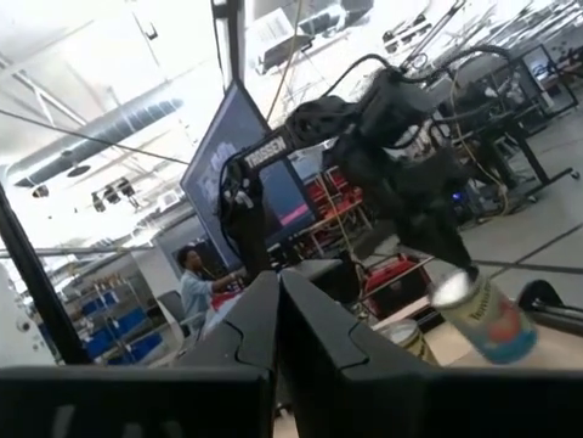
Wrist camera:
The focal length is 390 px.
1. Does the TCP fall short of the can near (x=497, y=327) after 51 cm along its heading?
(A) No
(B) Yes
(A)
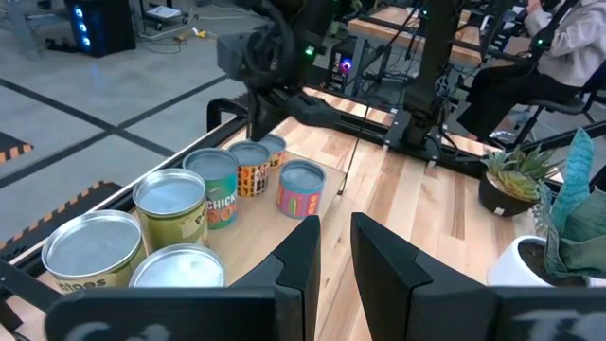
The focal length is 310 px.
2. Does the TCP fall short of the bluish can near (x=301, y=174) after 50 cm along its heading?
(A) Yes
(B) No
(B)
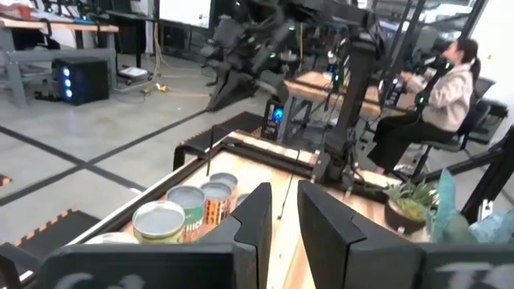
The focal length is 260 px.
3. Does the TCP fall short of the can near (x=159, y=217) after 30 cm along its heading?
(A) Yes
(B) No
(B)
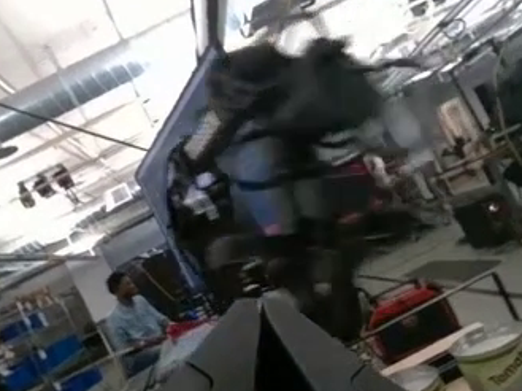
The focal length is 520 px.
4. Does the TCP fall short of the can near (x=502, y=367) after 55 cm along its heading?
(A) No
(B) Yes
(A)
